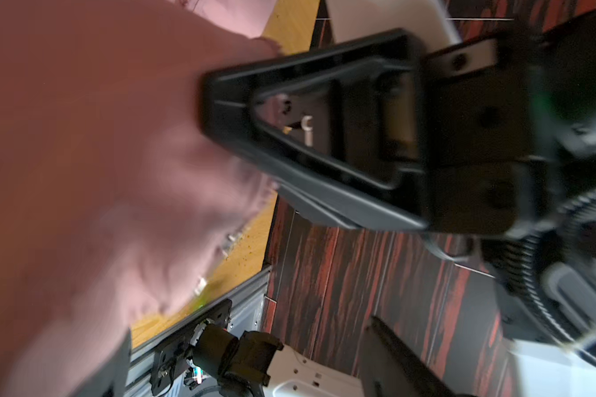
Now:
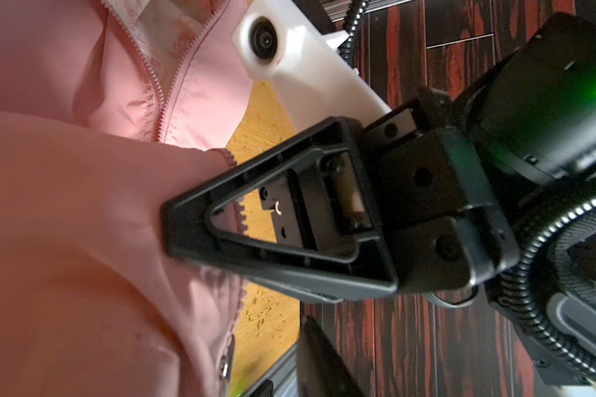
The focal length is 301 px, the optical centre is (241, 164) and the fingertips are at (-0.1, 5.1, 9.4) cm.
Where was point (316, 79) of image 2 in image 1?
out of view
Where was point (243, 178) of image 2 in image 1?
[294, 70]
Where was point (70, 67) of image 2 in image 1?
out of view
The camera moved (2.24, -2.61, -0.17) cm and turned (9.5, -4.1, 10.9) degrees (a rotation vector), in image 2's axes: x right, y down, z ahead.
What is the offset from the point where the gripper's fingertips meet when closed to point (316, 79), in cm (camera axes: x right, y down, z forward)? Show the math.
Same point in image 1: out of view, so can't triangulate
Depth ~ 15.0 cm
Right of the camera ~ 3.7 cm
Down from the camera ~ -4.0 cm
From the fingertips = (right, down, depth) - fingertips = (3.7, -4.0, 15.0) - (-0.1, 5.1, 9.4) = (3.8, -9.1, 5.6) cm
Is that point where the fingertips would close? no
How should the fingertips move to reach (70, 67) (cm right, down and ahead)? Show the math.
Same point in image 1: out of view, so can't triangulate
Depth ~ 24.2 cm
Right of the camera ~ -13.8 cm
Down from the camera ~ -7.4 cm
From the fingertips = (right, down, depth) - fingertips = (-13.8, -7.4, 24.2) - (-0.1, 5.1, 9.4) = (-13.7, -12.5, 14.8) cm
Is that point where the fingertips would close? no
